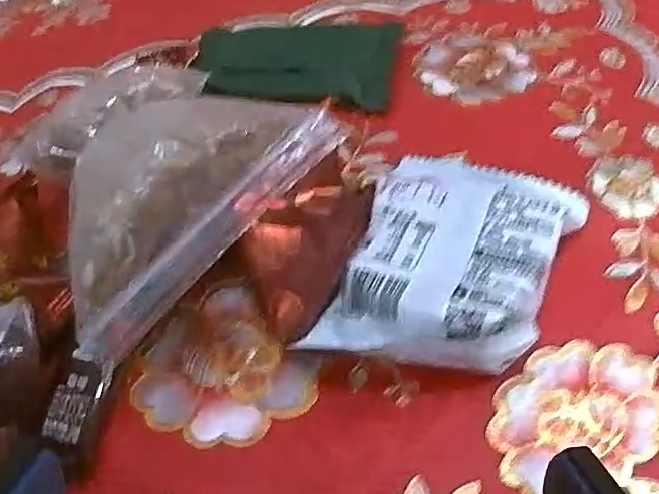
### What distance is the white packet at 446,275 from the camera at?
around 15.6 centimetres

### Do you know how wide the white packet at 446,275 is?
around 5.0 centimetres

